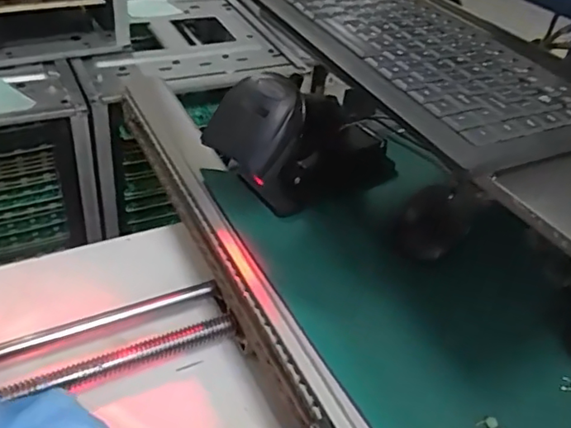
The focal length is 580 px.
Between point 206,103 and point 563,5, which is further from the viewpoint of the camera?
point 206,103

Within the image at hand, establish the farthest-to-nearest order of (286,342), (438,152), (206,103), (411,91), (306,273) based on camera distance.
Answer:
1. (206,103)
2. (306,273)
3. (286,342)
4. (411,91)
5. (438,152)

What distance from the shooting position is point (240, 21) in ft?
3.244

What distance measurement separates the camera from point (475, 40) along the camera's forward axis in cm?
46.4

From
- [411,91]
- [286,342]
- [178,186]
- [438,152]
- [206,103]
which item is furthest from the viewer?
[206,103]

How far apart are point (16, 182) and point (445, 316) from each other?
0.647m

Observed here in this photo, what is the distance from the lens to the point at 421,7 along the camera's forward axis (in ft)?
1.684

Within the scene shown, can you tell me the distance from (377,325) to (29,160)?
58.7 cm

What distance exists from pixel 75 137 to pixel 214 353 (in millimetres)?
359

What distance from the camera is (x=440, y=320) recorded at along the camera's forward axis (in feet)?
1.564

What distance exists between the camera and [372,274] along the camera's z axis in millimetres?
506

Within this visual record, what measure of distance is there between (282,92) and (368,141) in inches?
6.88

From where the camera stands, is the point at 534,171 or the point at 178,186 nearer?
the point at 534,171

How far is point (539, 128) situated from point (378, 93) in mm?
105

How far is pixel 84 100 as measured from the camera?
74.6 centimetres

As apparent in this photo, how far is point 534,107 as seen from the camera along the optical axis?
380mm

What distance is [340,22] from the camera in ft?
1.555

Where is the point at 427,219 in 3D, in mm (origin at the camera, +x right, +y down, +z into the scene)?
(131, 5, 532)

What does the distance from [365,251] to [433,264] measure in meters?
0.061

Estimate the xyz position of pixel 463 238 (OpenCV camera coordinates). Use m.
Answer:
(0.163, 0.022, 0.524)

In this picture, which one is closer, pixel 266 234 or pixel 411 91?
pixel 411 91

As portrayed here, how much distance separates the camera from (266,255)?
19.77 inches

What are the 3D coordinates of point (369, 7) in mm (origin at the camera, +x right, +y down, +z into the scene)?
(74, -181, 500)
